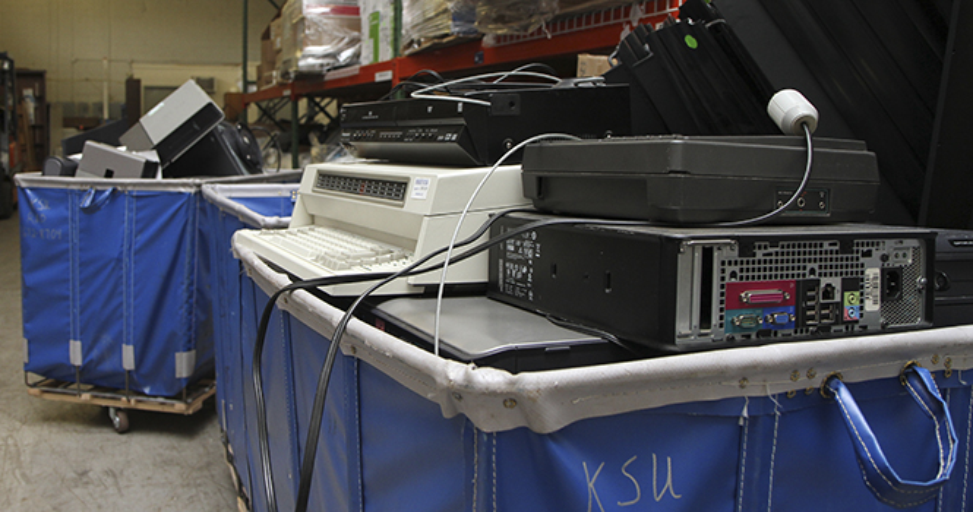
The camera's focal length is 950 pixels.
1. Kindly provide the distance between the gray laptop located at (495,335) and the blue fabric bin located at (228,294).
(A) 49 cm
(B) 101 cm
B
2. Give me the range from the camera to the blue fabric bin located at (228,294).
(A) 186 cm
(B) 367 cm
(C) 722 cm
A
